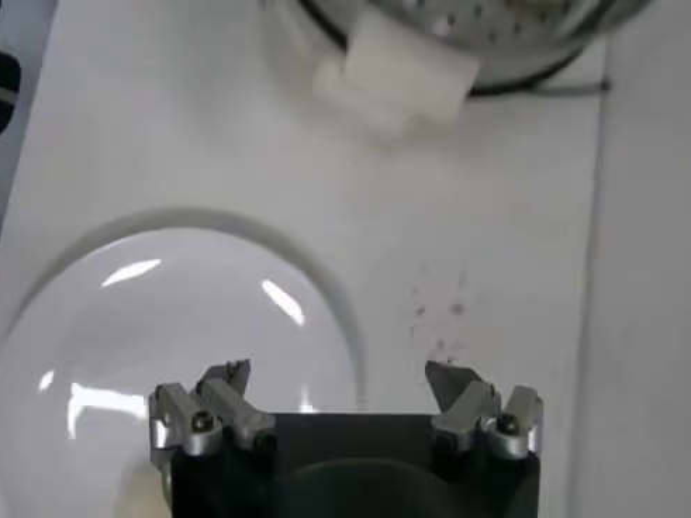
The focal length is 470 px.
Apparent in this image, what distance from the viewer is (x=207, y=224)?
443mm

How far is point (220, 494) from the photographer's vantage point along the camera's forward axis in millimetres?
127

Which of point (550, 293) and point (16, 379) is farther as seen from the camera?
point (550, 293)

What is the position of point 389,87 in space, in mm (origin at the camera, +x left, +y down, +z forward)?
(-27, -106, 292)

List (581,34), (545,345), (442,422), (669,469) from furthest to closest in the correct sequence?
(545,345) → (669,469) → (581,34) → (442,422)

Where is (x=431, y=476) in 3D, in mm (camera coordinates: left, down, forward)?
(-25, 64, 138)

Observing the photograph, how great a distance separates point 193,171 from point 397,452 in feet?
1.208

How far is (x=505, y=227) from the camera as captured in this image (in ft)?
1.701

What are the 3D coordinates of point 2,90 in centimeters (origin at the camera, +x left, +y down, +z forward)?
(65.7, -32.2, 85.0)

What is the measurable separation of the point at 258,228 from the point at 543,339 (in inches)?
12.93

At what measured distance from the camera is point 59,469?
0.384 m

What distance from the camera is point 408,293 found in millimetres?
485

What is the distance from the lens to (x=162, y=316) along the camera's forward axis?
16.47 inches

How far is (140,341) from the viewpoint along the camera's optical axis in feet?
1.354

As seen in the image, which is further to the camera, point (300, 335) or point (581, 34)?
point (300, 335)

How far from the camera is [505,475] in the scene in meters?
0.145

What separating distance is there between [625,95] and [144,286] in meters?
0.556

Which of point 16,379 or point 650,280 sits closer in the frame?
point 16,379

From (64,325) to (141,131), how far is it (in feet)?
0.630

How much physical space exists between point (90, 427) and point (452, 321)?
360mm

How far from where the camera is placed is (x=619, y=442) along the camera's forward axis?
1.548 ft

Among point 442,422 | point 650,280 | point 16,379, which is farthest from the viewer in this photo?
point 650,280

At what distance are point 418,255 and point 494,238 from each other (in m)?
0.090
